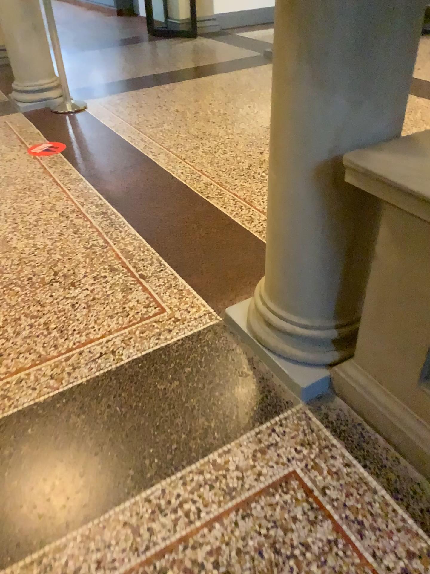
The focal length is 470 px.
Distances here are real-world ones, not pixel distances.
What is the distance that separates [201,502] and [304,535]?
31 centimetres

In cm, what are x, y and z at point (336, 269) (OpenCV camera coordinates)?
(40, -4, 157)

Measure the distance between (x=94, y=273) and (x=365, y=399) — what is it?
56.9 inches

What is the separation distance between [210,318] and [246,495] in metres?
0.81

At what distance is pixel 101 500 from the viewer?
4.71ft

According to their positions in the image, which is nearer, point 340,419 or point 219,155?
point 340,419

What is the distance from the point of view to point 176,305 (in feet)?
7.11

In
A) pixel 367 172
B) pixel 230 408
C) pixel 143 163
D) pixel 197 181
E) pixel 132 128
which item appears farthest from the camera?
pixel 132 128

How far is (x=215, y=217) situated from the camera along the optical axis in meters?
2.82

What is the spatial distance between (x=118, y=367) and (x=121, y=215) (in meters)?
1.28

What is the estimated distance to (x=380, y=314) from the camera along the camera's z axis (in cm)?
144

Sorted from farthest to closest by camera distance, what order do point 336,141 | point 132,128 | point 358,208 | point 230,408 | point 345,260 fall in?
1. point 132,128
2. point 230,408
3. point 345,260
4. point 358,208
5. point 336,141

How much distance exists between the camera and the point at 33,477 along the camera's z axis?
4.94 ft

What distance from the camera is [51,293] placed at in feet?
7.47

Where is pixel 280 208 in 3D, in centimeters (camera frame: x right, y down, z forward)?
(21, -23, 151)

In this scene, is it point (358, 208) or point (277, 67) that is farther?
point (358, 208)

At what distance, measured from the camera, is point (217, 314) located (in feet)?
6.90

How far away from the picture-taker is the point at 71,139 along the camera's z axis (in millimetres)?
4027

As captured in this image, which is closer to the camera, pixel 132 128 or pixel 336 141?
pixel 336 141

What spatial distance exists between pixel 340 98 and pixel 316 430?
3.45 ft

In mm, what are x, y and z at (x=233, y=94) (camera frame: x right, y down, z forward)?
(192, -1892, 4816)

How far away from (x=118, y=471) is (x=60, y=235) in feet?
5.24

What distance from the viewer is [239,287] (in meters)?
2.25
